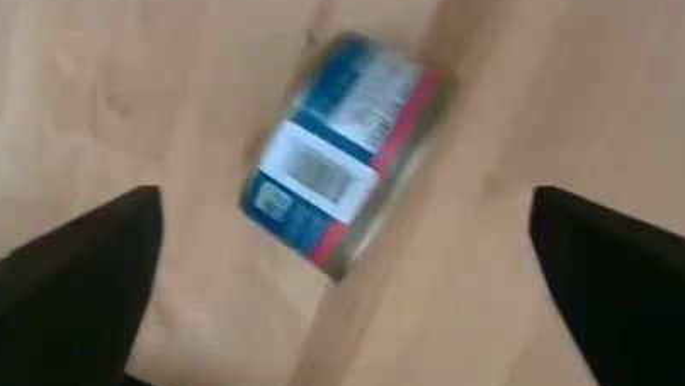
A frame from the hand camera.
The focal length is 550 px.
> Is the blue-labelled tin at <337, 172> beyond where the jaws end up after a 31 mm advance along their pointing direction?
yes
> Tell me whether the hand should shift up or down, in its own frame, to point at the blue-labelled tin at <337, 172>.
down
